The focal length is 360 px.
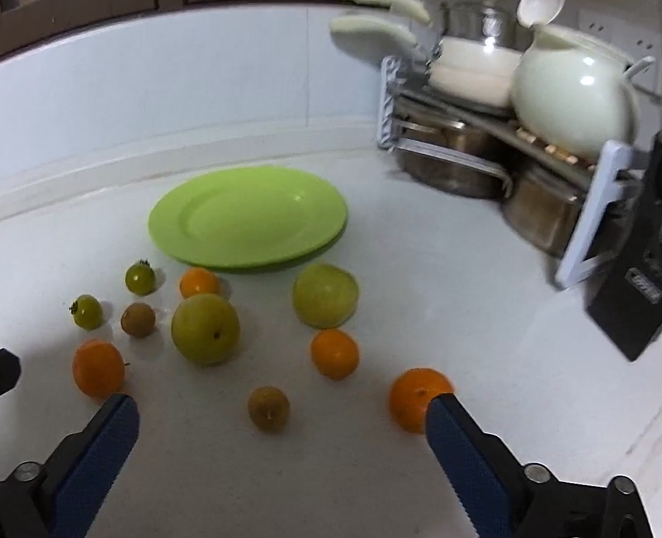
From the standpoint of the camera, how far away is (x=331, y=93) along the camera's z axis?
540 mm

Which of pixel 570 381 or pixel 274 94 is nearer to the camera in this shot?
pixel 570 381

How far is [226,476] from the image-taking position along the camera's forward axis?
178 millimetres

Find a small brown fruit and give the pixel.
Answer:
(269, 409)

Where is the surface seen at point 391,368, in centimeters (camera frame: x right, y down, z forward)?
(4.5, 7.1, 25.2)

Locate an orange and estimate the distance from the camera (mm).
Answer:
[418, 399], 198 mm

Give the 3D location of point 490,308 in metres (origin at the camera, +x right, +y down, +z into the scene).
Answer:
(0.147, 0.034, 0.311)

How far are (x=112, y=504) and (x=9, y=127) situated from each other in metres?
0.53

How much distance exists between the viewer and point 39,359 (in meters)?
0.22

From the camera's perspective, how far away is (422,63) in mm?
520

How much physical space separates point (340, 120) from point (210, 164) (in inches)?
8.88

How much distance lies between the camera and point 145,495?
159mm

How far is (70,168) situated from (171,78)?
20.5 centimetres

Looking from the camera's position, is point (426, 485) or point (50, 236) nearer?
point (426, 485)

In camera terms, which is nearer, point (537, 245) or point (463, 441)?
point (463, 441)

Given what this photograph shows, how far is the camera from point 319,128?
1.824ft

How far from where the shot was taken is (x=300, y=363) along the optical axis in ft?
0.82

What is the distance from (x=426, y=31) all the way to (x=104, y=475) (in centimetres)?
58.1

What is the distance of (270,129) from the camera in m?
0.53
